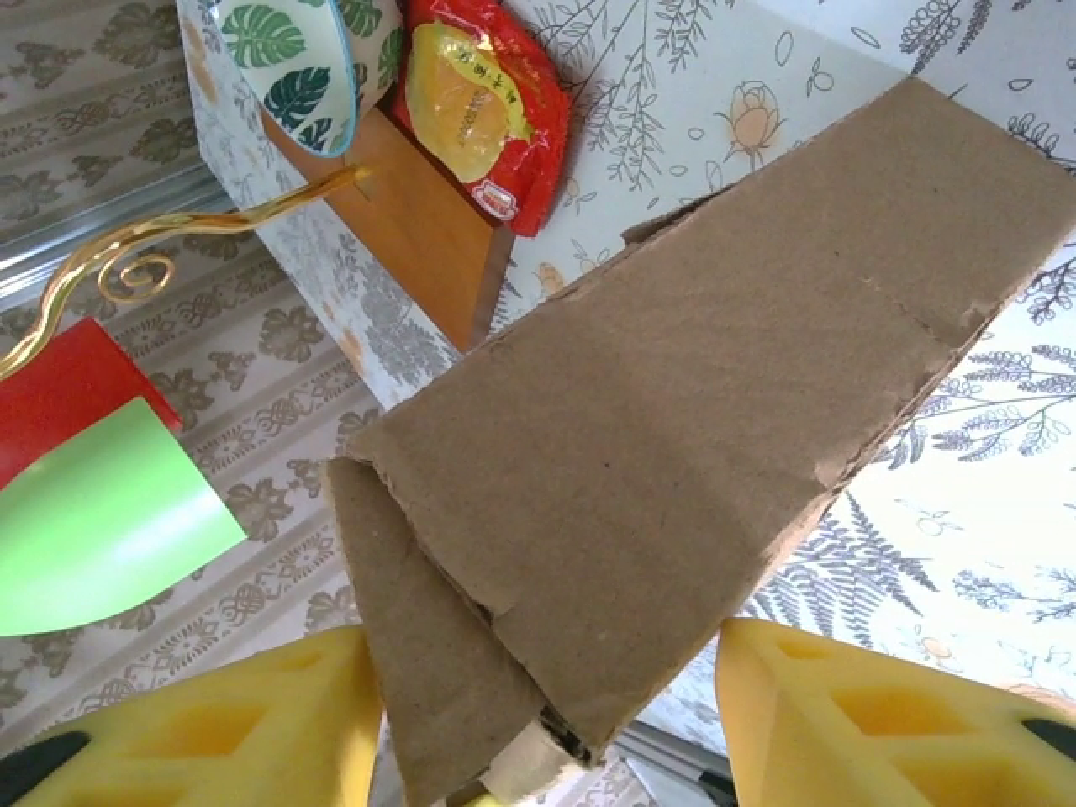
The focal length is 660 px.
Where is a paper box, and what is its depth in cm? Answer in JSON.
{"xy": [559, 520], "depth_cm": 9.0}
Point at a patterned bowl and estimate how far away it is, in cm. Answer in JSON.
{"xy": [320, 59], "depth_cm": 31.0}
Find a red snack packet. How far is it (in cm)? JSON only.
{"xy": [483, 101], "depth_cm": 25.4}
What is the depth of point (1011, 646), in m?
0.23
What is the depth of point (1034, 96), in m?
0.14
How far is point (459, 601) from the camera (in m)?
0.09
